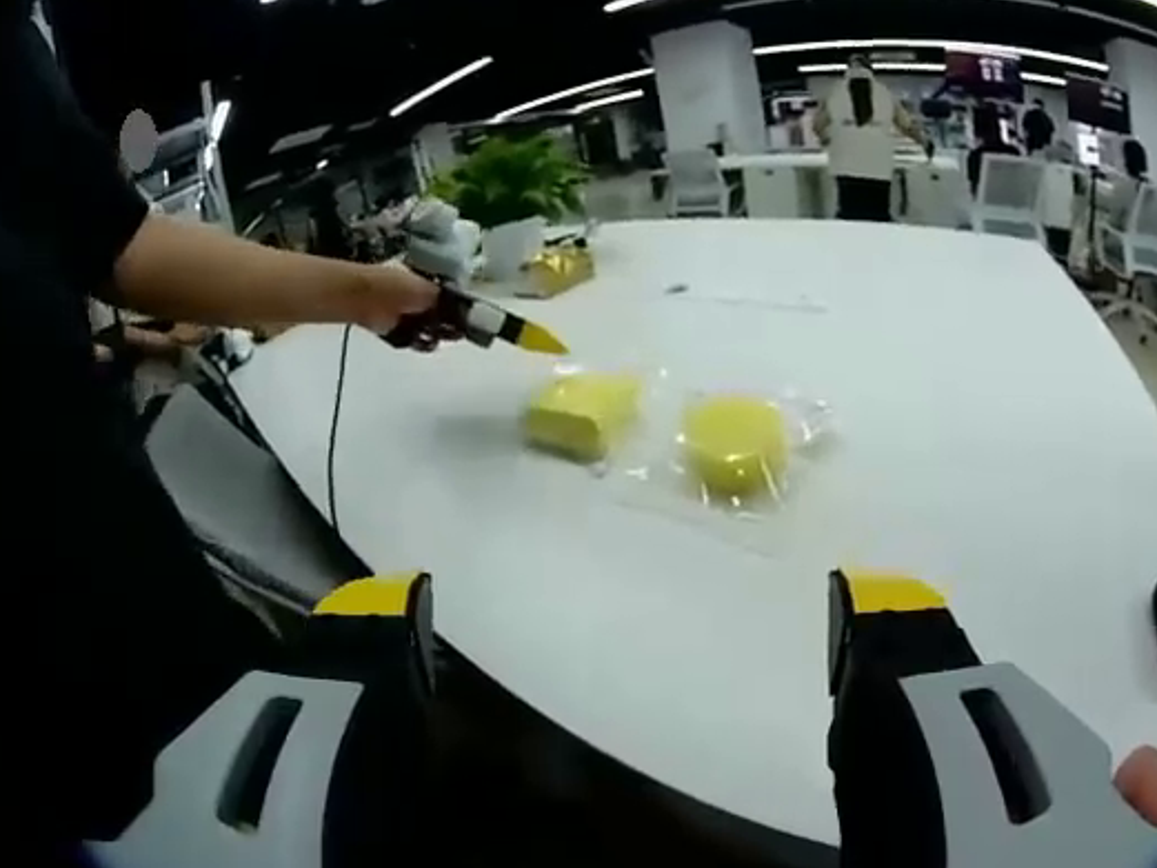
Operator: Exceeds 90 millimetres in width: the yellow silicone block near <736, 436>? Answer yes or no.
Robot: no
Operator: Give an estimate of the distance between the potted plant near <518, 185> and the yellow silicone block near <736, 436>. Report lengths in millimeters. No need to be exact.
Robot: ~780 millimetres
